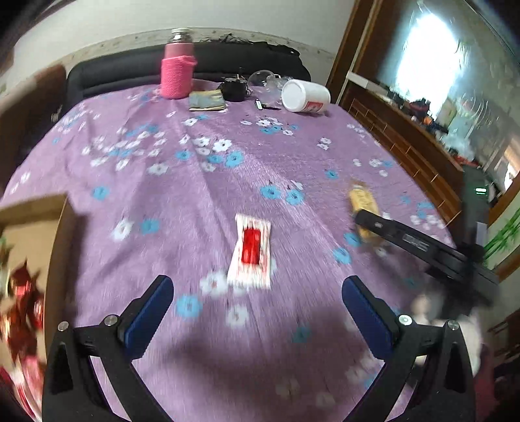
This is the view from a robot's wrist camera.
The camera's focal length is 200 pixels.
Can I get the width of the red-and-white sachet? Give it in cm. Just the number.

3.5

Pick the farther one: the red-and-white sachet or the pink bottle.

pink bottle

